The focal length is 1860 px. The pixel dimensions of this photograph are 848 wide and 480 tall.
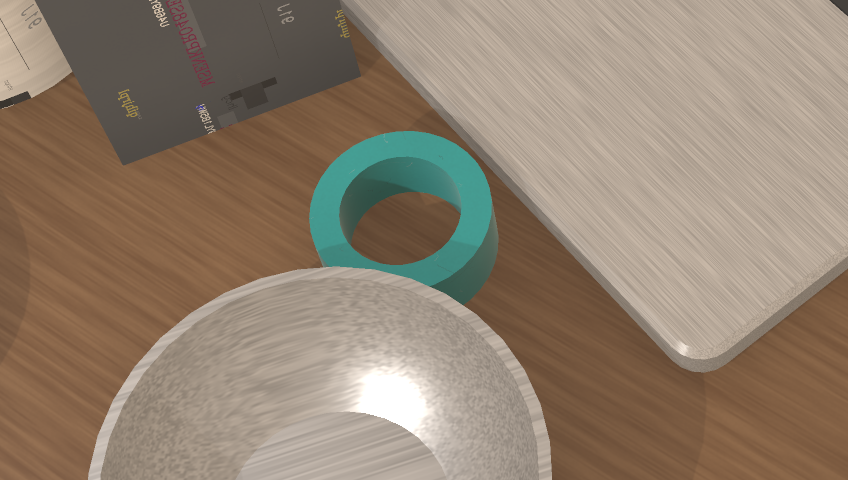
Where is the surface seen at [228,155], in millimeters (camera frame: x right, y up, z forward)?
(-54, 24, 520)

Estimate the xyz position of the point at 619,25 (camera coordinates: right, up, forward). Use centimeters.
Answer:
(5.3, 5.9, 50.9)

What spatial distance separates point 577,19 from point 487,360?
0.368 ft

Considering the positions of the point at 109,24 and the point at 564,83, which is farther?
the point at 564,83

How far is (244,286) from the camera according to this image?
0.461m

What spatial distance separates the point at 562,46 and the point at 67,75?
0.474 ft

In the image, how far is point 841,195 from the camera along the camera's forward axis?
47.6 cm

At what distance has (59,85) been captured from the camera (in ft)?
1.765

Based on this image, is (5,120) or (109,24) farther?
(5,120)

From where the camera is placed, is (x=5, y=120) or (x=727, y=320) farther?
(x=5, y=120)

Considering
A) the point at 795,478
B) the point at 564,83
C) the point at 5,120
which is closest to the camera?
the point at 795,478

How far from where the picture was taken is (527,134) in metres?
0.497

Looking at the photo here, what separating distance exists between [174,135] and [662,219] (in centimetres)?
13.8

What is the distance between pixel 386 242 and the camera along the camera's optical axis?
1.642 feet

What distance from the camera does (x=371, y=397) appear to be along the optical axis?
0.473 meters

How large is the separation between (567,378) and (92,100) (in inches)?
5.69

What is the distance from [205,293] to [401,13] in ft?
0.314

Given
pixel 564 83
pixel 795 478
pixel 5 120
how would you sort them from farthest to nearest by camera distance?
pixel 5 120, pixel 564 83, pixel 795 478

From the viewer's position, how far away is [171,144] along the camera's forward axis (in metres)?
0.521

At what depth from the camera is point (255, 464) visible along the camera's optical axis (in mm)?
471

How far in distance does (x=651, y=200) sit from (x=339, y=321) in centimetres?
8.7

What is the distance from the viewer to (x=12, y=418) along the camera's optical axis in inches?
19.29

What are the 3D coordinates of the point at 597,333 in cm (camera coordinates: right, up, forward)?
(4.5, -2.4, 48.0)
